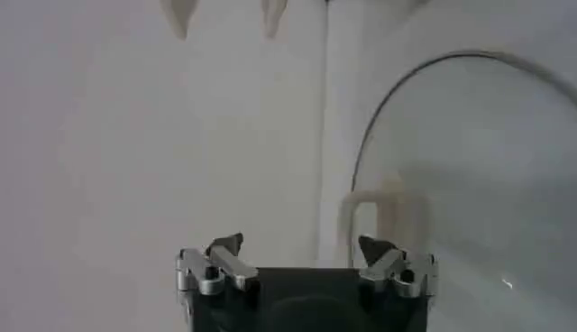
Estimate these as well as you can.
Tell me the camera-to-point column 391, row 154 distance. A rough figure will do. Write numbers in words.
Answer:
Two hundred ninety millimetres
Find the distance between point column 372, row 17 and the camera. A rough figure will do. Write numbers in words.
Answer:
Three hundred thirty-one millimetres
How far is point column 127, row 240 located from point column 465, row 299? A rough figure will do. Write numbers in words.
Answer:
Four hundred eighty-five millimetres
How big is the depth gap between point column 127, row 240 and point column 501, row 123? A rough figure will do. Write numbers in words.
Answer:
Three hundred twenty-two millimetres
